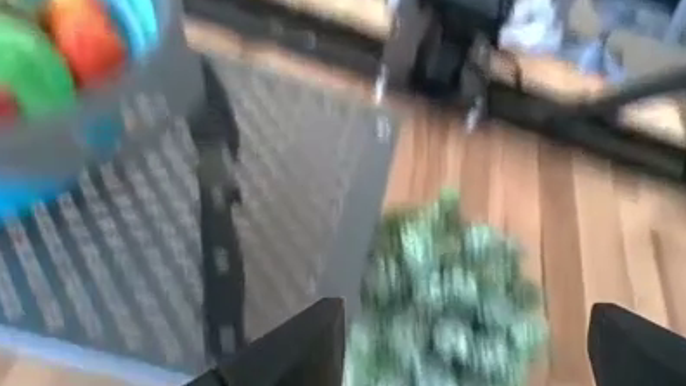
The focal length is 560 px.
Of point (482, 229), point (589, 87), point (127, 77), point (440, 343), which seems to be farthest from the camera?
point (589, 87)

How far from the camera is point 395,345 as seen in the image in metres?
0.29

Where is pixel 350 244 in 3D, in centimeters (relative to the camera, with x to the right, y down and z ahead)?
(0.5, 2.8, 29.9)

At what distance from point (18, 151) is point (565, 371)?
400 mm

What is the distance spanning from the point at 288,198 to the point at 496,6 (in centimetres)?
33.7

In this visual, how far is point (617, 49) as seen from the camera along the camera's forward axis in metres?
2.21

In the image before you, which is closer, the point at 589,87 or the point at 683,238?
the point at 683,238

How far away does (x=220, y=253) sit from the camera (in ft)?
0.90

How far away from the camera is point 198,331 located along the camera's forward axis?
251 millimetres

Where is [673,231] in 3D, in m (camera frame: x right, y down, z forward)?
(0.364, 0.041, 0.576)

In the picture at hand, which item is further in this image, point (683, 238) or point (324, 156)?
point (683, 238)

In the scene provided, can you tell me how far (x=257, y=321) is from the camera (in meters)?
0.26

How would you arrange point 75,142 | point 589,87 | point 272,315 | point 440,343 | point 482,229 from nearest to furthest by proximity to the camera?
1. point 75,142
2. point 272,315
3. point 440,343
4. point 482,229
5. point 589,87

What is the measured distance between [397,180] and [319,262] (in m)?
0.26

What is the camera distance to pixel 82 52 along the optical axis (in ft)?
0.89

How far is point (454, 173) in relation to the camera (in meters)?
0.56

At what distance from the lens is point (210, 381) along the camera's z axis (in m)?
0.07

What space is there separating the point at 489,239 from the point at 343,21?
0.42m

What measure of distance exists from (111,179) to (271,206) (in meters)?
0.08

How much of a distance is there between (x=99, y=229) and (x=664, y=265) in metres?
0.52

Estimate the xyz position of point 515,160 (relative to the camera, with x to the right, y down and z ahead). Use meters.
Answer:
(0.188, -0.036, 0.596)

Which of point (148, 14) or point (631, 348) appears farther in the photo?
point (148, 14)

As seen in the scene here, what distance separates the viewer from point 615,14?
6.802 ft
